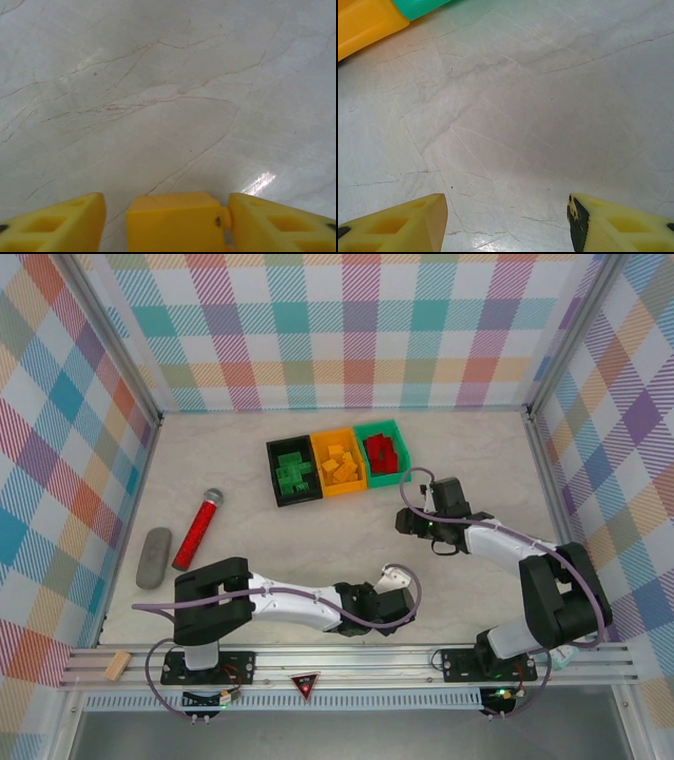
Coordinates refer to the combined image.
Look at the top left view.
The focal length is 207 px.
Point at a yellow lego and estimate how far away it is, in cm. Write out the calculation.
Position in the image: (176, 223)
Edges: (126, 222), (230, 222)
Span in pixels = 230 - 126 = 104 px
Actual span ≈ 4.4 cm
Depth = focal length * actual span / span in pixels = 207 * 4.4 / 104 = 8.8 cm
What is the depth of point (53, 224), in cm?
7.1
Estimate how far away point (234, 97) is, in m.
0.12
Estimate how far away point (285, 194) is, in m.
0.11
